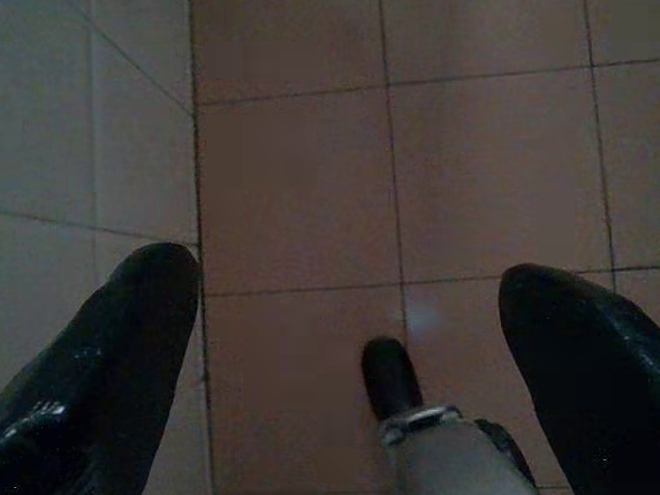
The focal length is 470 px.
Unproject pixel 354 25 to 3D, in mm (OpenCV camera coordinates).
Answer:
(36, -336, 702)

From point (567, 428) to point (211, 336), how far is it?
0.651 m

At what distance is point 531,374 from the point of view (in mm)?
91

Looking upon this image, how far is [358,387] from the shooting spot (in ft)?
2.198

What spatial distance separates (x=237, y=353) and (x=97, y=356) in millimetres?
646

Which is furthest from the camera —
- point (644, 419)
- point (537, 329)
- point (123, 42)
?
point (123, 42)

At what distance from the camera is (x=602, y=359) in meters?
0.070

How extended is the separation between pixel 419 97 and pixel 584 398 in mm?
667

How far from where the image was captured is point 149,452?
7.6 cm

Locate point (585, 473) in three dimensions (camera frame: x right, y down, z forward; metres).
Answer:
(0.040, 0.036, 0.074)

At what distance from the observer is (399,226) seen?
0.673 meters

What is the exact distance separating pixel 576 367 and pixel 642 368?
13mm

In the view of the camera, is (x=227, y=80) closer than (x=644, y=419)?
No

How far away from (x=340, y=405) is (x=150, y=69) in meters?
0.513

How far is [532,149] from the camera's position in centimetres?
67.1

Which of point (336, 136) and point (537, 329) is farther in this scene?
point (336, 136)

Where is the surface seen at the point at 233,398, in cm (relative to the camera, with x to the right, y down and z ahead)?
(-14.1, 22.0, 67.9)

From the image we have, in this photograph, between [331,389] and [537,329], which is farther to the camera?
[331,389]

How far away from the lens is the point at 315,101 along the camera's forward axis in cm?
69.7

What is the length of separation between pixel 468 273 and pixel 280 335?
0.928ft

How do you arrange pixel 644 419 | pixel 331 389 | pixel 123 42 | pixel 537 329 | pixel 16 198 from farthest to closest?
pixel 331 389 > pixel 123 42 > pixel 16 198 > pixel 537 329 > pixel 644 419

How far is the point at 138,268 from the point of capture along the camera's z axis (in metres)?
0.081

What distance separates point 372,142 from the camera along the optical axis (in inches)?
27.05
